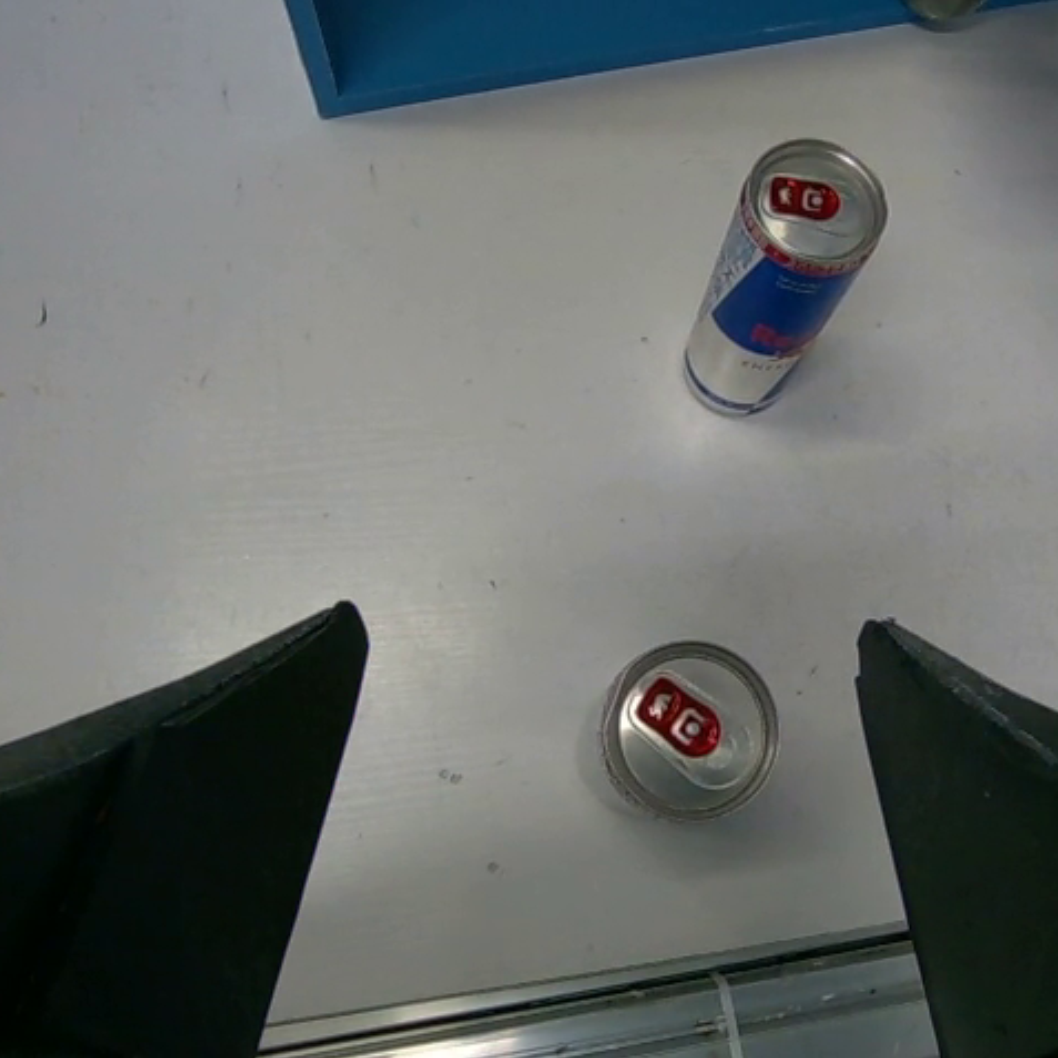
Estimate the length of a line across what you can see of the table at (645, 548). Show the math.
Actual size ≈ 44.5 cm
Endpoints: (645, 72), (645, 961)
Size in pixels = 961 - 72 = 889 px
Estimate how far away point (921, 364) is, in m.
0.445
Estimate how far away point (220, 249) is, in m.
0.415
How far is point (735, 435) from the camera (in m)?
0.421
